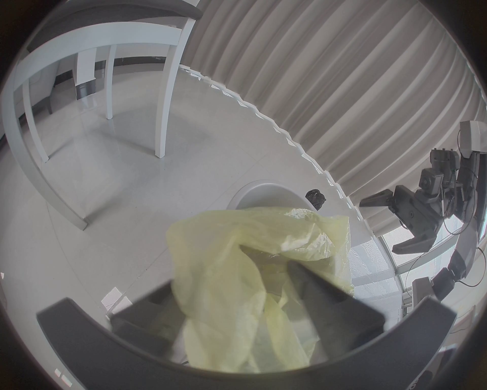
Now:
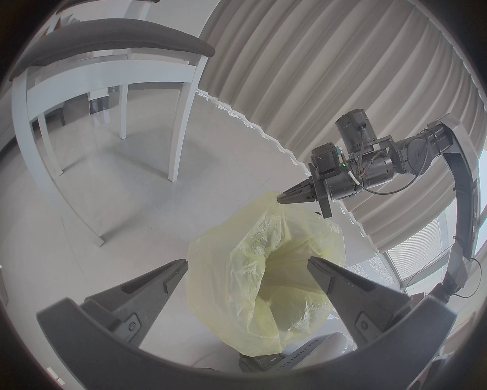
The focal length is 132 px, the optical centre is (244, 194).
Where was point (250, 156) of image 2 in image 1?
[244, 133]
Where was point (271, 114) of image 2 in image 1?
[266, 93]
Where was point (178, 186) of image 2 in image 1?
[166, 162]
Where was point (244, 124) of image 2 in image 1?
[238, 103]
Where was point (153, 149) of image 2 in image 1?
[141, 127]
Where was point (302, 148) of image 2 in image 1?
[298, 128]
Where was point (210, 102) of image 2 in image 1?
[202, 82]
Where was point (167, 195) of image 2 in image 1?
[154, 172]
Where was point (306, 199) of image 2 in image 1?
moved
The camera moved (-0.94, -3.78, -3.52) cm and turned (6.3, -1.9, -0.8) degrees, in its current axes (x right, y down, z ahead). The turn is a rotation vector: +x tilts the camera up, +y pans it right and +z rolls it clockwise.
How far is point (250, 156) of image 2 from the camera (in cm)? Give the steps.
Match in image 1: (244, 133)
Lens distortion: small
Without the rotation = (244, 133) rotated by (-6.3, 1.9, 0.8) degrees = (249, 150)
Shift in y = 150 - 156 = -6 px, too small to triangulate
Estimated depth ≈ 87.7 cm
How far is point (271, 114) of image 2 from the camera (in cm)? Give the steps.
Match in image 1: (266, 93)
Lens distortion: too large to triangulate
Estimated depth ≈ 116.9 cm
